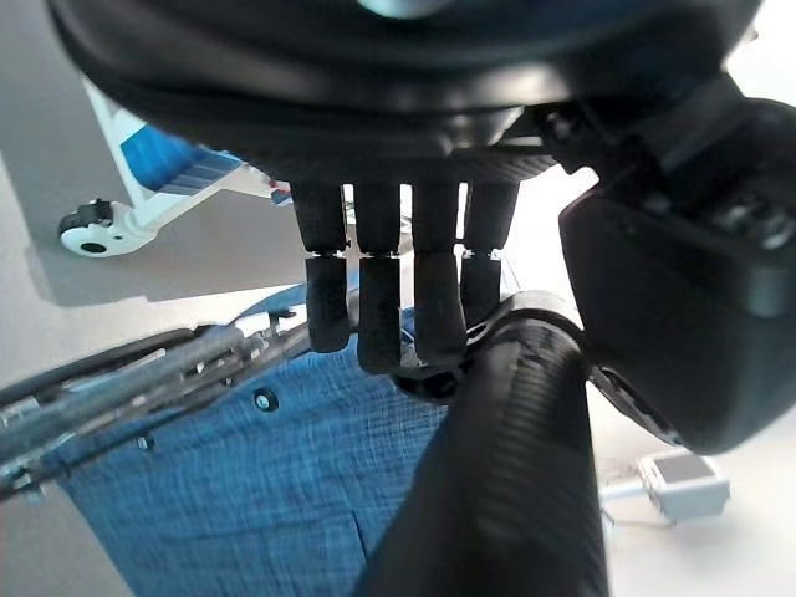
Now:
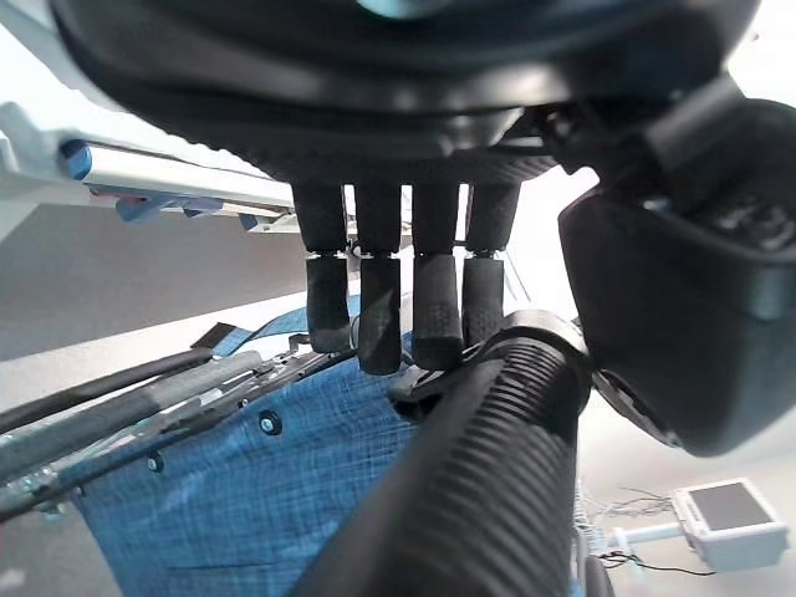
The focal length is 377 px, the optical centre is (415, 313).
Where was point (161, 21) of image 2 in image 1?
on the gripper
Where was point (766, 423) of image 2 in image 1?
on the gripper
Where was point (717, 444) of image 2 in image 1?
on the gripper
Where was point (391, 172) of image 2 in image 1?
on the gripper
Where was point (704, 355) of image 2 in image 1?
on the gripper
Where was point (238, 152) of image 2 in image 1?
on the gripper
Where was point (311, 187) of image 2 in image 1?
on the gripper
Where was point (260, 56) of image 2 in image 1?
on the gripper
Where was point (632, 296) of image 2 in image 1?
on the gripper
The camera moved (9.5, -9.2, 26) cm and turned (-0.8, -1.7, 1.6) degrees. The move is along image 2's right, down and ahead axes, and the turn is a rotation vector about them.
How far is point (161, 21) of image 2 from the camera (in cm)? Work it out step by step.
Match in image 1: it moves with the camera, so can't triangulate
Depth by eye ≈ 4.6 cm
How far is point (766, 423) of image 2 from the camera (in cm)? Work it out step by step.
Match in image 1: it moves with the camera, so can't triangulate
Depth by eye ≈ 5.8 cm
